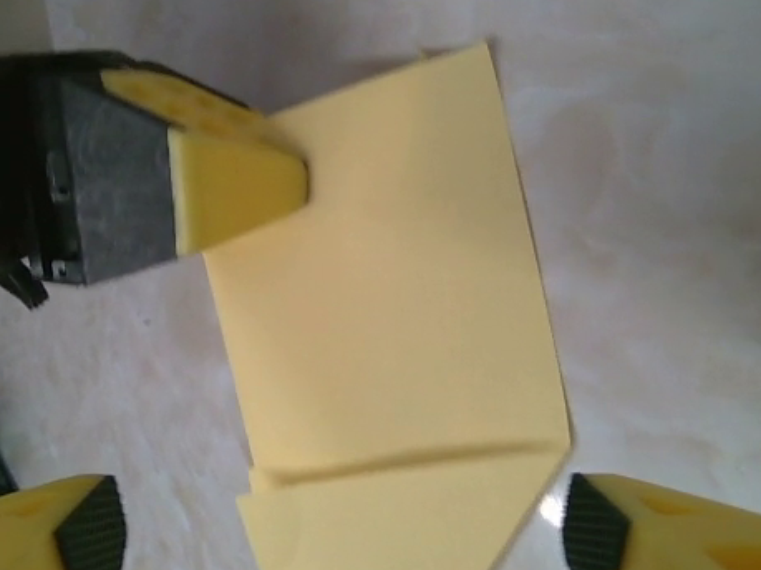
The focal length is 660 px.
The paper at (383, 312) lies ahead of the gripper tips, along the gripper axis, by 95 mm.
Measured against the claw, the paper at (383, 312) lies right.
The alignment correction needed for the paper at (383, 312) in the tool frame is 12 mm to the right and 23 mm down.
